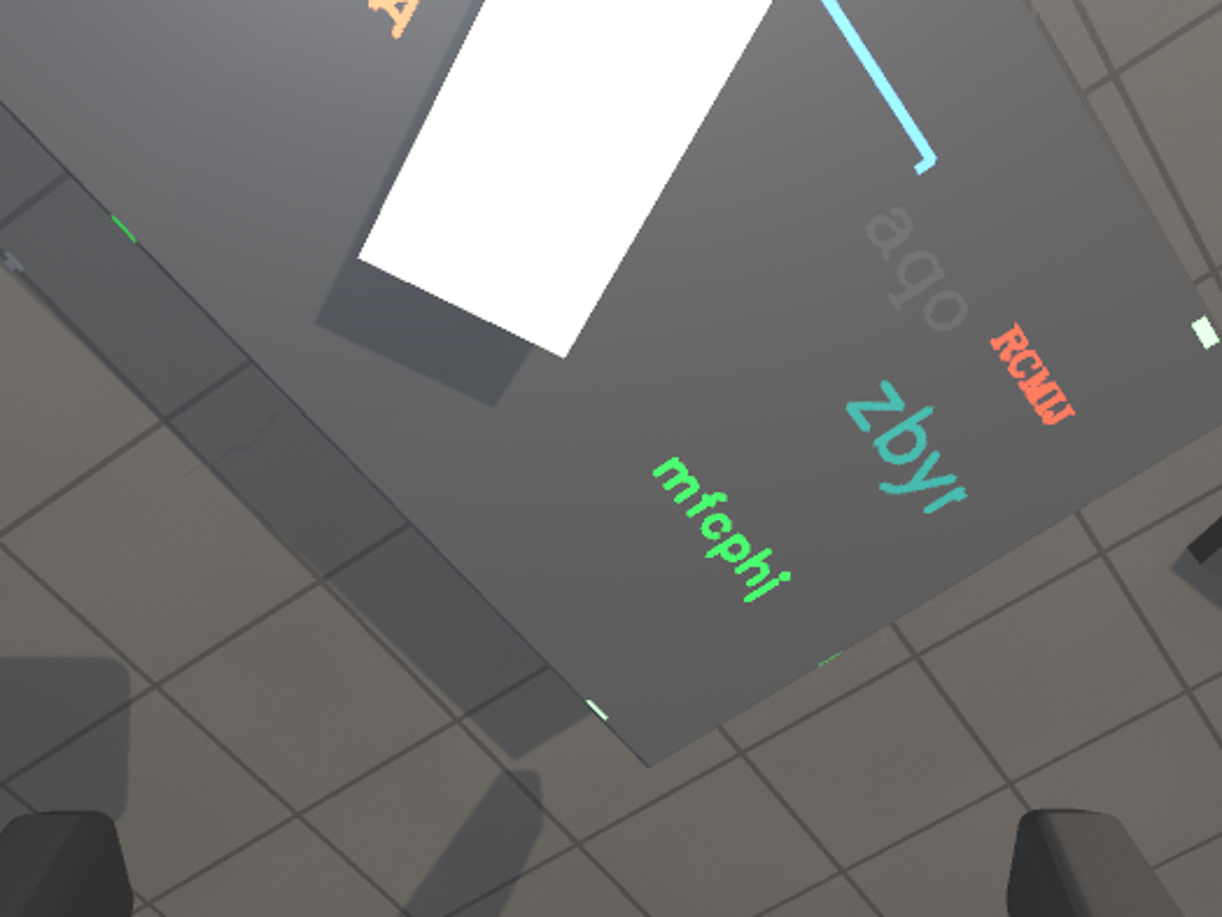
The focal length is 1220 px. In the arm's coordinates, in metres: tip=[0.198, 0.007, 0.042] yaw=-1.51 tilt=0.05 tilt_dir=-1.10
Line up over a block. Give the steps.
Block: pixel (572, 99)
Where the gripper would land: (574, 505)
Error right in the image ≈ 0.001 m
Error up in the image ≈ 0.049 m
Image right, in the arm's axes = (cos(yaw), sin(yaw)) = (cos(-1.51), sin(-1.51)) = (0.061, -0.998)
Image up, in the arm's axes = (-sin(yaw), cos(yaw)) = (0.998, 0.061)
Move = error right × image right + error up × image up = 0.001 × (0.061, -0.998) + 0.049 × (0.998, 0.061) = (0.049, 0.002) m
Goal = tip + move = (0.198, 0.007) + (0.049, 0.002) = (0.247, 0.009) m
Length of the move = √(0.049² + 0.002²) = 0.049 m
Lined up already (within 0.02 m)? 0.049 ≥ 0.02, so no
